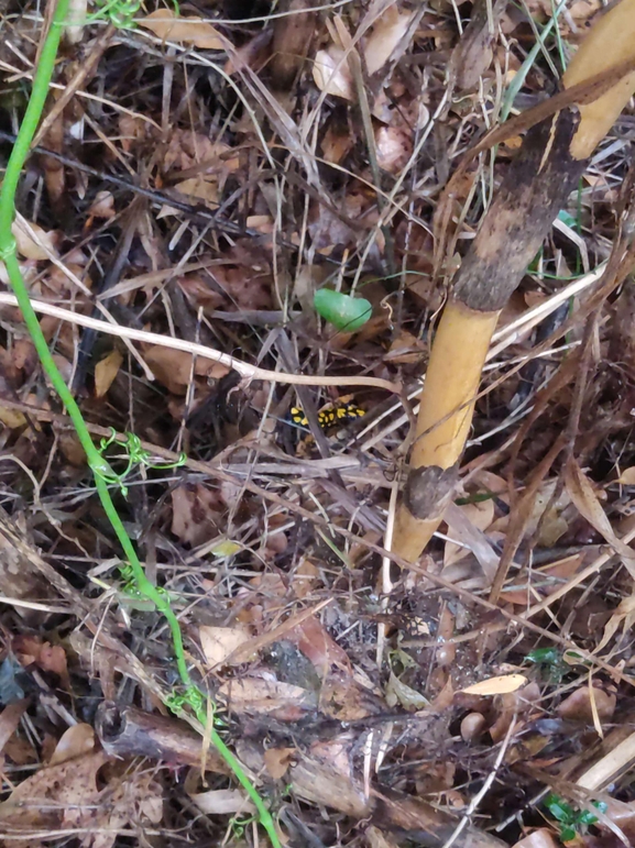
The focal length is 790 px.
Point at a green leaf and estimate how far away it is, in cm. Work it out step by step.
Pixel: (342, 309)
Edge pixels: (314, 298), (368, 319)
Apparent size = √((368 − 314)² + (319 − 298)²) = 58 px
Actual size ≈ 3.3 cm
Depth = focal length × actual size / apparent size = 790 × 3.3 / 58 = 44.9 cm
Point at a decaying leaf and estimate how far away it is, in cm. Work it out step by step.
Pixel: (372, 53)
Edge pixels: (318, 87), (412, 17)
Apparent size = √((412 − 318)² + (87 − 17)²) = 117 px
Actual size ≈ 6.9 cm
Depth = focal length × actual size / apparent size = 790 × 6.9 / 117 = 46.6 cm
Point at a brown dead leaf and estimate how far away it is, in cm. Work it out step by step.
Pixel: (264, 695)
Edge pixels: (218, 692), (314, 700)
Apparent size = √((314 − 218)² + (700 − 692)²) = 96 px
Actual size ≈ 5.9 cm
Depth = focal length × actual size / apparent size = 790 × 5.9 / 96 = 48.6 cm
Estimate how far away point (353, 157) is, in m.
0.489
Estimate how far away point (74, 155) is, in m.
0.470
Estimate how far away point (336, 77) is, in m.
0.463
